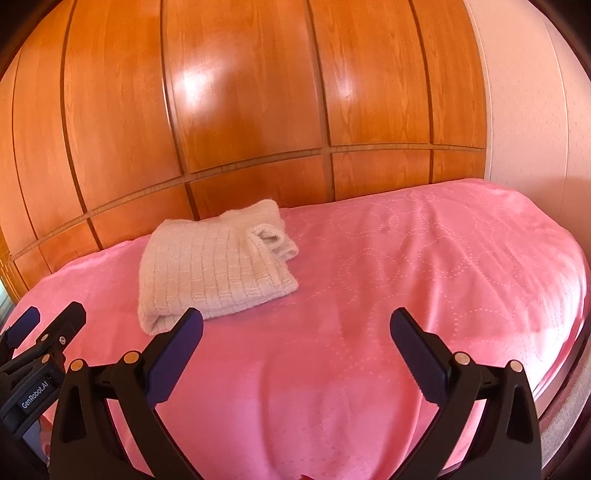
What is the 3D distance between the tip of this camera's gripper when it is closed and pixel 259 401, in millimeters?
132

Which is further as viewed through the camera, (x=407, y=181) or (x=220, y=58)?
(x=407, y=181)

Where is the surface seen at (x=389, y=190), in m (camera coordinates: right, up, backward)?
(0.304, 0.184, -0.677)

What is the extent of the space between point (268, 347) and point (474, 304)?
0.882 feet

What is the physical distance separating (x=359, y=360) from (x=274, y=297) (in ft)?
0.443

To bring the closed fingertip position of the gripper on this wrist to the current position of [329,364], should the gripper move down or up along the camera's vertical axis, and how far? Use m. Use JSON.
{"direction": "down", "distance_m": 0.083}

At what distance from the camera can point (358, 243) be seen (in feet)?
1.304

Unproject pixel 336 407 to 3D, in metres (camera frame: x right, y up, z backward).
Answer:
(0.037, -0.145, -0.168)

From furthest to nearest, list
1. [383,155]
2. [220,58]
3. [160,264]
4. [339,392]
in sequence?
[383,155] → [220,58] → [160,264] → [339,392]

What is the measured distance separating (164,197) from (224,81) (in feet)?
1.150

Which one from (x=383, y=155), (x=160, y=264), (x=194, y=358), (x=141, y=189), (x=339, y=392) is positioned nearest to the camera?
(x=339, y=392)

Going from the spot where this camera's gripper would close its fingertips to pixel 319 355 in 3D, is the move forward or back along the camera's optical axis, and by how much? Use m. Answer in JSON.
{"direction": "forward", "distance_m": 0.092}

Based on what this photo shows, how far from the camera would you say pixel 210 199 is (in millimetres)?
583

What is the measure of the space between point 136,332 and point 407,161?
0.814 metres

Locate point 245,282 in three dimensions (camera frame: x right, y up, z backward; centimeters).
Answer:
(-6.1, -4.3, -27.1)

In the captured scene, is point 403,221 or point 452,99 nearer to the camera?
point 403,221

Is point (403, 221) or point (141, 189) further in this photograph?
point (141, 189)

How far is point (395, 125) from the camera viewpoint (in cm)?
57.4

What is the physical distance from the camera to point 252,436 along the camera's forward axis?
0.152 meters

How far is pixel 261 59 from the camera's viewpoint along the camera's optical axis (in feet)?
1.394

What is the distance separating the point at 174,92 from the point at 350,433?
709mm

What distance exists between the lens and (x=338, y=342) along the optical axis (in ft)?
0.758

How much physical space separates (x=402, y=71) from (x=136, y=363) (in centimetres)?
81.8

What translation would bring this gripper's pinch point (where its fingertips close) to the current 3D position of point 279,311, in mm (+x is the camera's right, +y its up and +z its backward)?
(-22, -45, -153)

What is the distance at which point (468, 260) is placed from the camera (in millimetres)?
301

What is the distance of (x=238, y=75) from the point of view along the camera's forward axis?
17.17 inches

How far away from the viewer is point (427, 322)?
22.2cm
